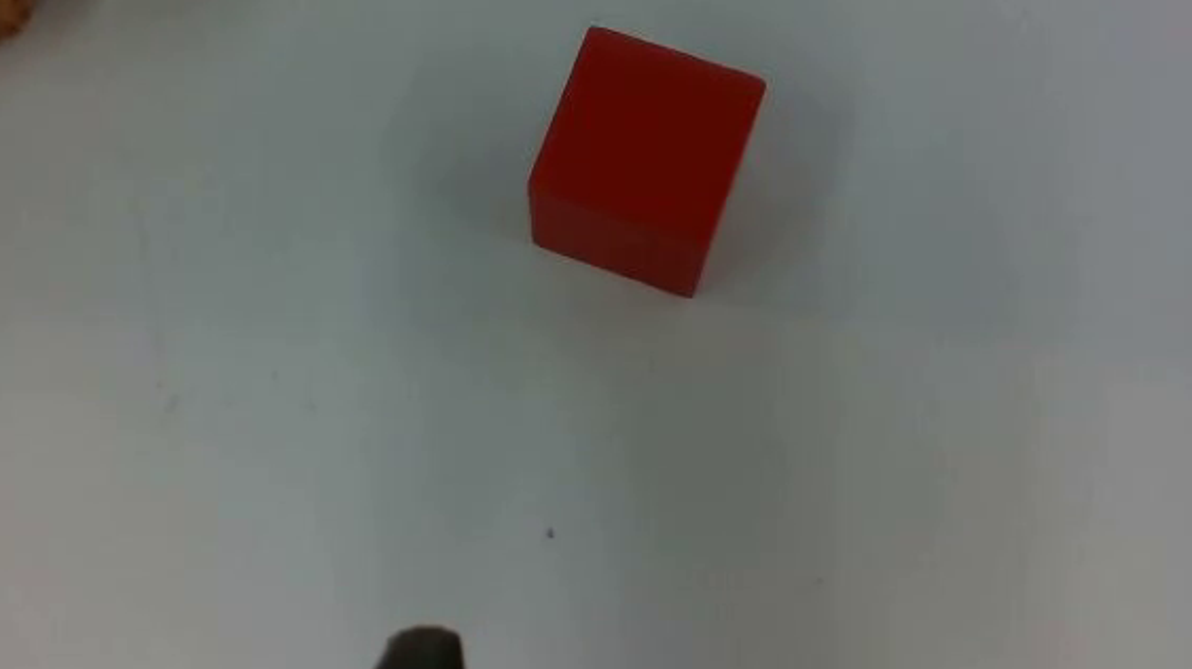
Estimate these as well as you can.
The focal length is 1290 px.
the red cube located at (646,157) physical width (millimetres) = 49
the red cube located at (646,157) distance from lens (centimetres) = 33.0
